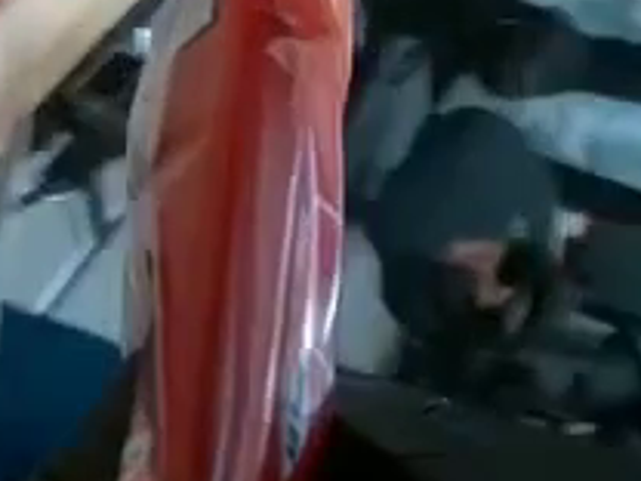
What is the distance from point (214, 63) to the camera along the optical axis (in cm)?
7.4

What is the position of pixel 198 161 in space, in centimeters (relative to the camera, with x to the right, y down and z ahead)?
(-0.9, -0.6, 7.2)

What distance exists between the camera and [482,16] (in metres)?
1.026

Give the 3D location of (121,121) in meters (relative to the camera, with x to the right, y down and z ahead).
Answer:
(-0.099, -0.059, 0.489)

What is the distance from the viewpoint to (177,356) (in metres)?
0.067

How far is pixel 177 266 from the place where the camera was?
0.070 m

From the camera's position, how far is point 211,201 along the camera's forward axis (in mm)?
71

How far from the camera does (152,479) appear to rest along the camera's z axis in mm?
66

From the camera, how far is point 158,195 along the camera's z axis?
7.2 centimetres

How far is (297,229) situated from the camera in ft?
0.236

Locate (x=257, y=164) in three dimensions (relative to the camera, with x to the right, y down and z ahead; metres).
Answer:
(-0.005, -0.005, 0.072)

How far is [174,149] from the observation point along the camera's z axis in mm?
72
